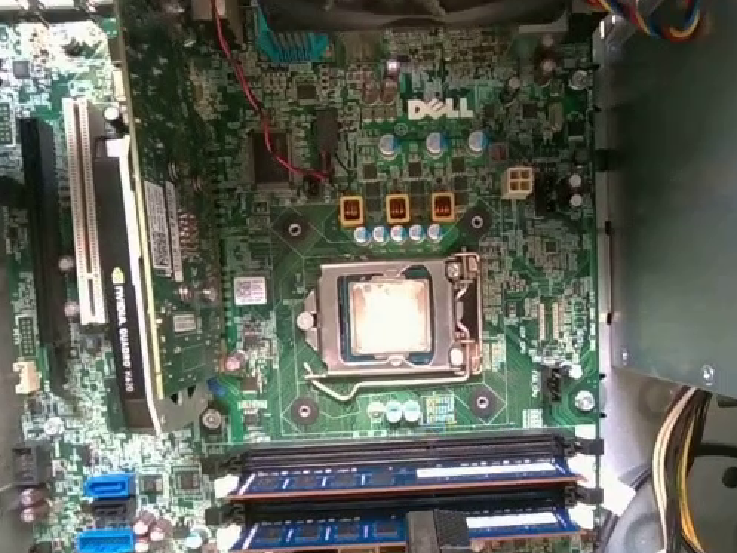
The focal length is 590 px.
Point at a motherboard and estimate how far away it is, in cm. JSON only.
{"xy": [301, 254], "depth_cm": 24.2}
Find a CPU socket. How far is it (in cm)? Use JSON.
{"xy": [396, 323], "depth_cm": 24.0}
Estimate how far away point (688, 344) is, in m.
0.19
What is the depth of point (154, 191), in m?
0.18
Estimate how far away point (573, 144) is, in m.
0.24
